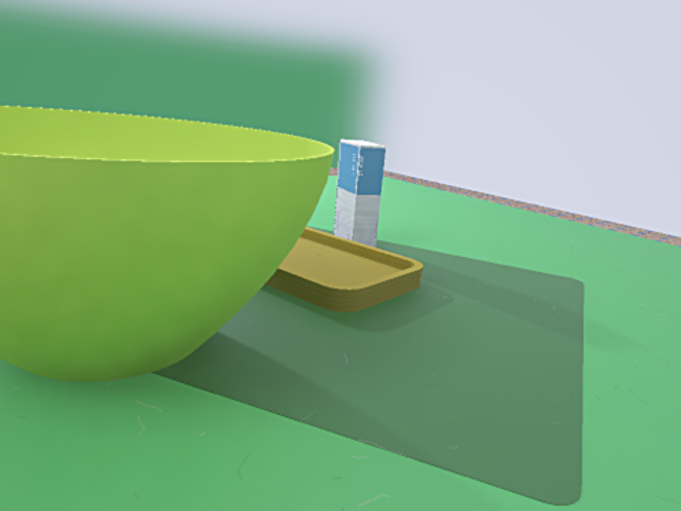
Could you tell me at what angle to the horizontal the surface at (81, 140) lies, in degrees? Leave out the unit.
73
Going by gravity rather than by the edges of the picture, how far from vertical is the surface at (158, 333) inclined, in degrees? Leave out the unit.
37
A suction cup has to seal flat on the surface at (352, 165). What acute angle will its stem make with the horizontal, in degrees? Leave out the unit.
1
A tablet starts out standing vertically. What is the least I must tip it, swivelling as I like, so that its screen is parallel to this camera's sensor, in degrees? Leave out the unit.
16
